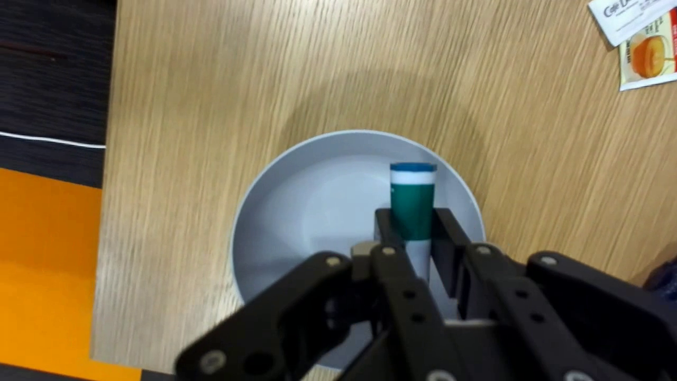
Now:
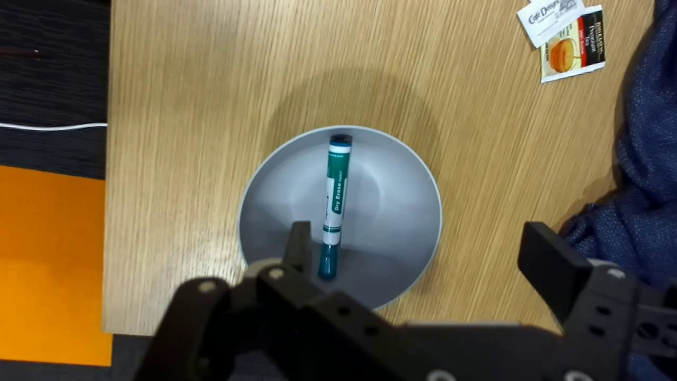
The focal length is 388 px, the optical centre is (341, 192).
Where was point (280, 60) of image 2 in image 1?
[297, 58]
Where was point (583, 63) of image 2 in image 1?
[675, 68]
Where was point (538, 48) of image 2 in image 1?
[617, 48]
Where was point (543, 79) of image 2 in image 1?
[624, 86]
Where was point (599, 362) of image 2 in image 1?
on the gripper
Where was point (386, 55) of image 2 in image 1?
[422, 54]
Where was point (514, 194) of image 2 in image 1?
[583, 231]
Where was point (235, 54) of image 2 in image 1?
[247, 51]
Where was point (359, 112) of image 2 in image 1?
[388, 122]
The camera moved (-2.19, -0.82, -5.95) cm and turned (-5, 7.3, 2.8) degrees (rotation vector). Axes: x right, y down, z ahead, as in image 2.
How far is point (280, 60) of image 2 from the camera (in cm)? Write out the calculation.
In image 1: (297, 58)
Lens distortion: small
Corrected for the turn = (297, 58) rotated by (5, -7.3, -2.8) degrees = (236, 19)
Shift in x = 236 - 280 = -44 px
Pixels from centre = 236 - 341 = -105 px
Depth = (focal length * move right - pixels from centre * move ahead) / shift = (388 * (-2.19) - (-105) * (-5.95)) / (-44) = (-849.72 - 624.75) / (-44) = -1474.47 / (-44) = 33.5 cm
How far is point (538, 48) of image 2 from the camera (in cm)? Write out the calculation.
In image 1: (617, 48)
Lens distortion: small
Corrected for the turn = (617, 48) rotated by (5, -7.3, -2.8) degrees = (549, 9)
Shift in y = 9 - 48 = -39 px
Pixels from centre = 9 - 192 = -183 px
Depth = (focal length * move down - pixels from centre * move ahead) / shift = (388 * (-0.82) - (-183) * (-5.95)) / (-39) = (-318.16 - 1088.85) / (-39) = -1407.01 / (-39) = 36.1 cm
